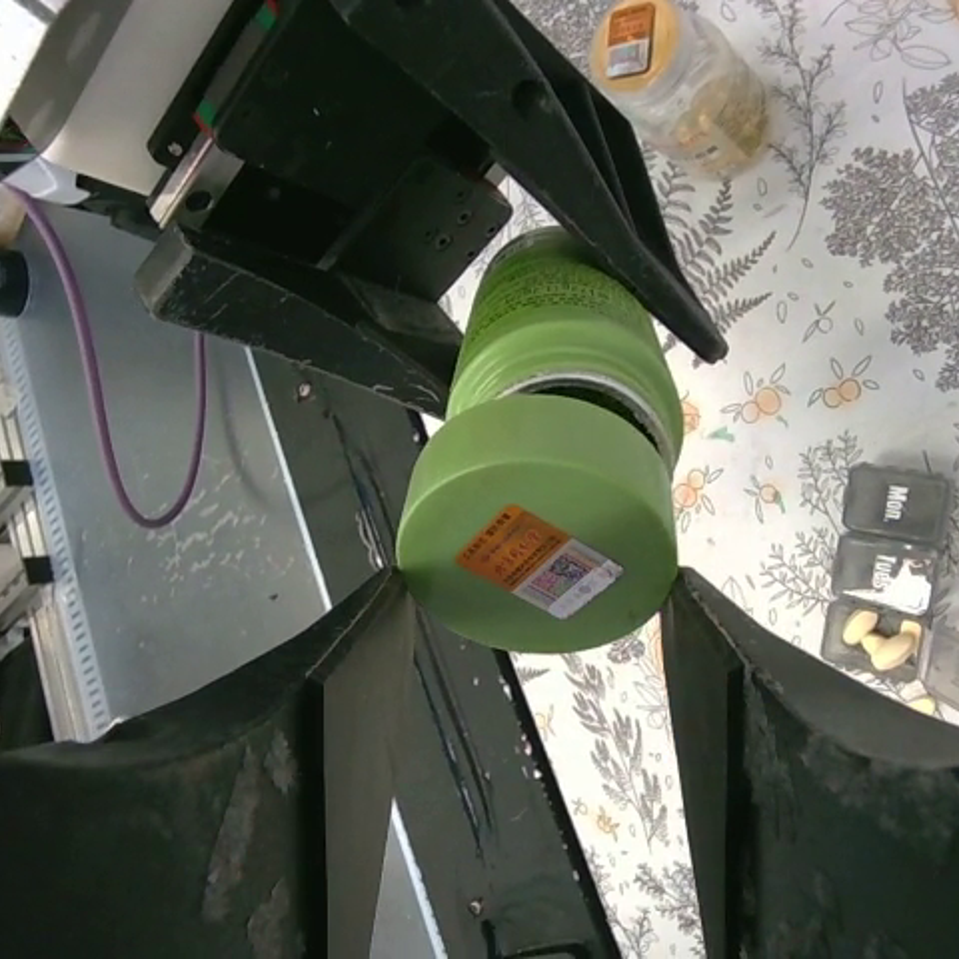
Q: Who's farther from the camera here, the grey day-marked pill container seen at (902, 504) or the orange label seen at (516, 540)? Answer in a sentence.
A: Ranking the grey day-marked pill container seen at (902, 504) and the orange label seen at (516, 540) by depth, the farther comes out as the grey day-marked pill container.
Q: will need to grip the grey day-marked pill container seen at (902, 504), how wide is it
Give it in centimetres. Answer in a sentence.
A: A grasp on the grey day-marked pill container seen at (902, 504) requires a jaw opening of about 2.7cm.
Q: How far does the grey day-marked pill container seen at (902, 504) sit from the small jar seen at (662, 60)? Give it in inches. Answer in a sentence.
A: A string stretched from the small jar seen at (662, 60) to the grey day-marked pill container seen at (902, 504) would measure 7.6in.
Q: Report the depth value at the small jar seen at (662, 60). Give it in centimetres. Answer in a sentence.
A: The small jar seen at (662, 60) appears at a camera distance of 28.8cm.
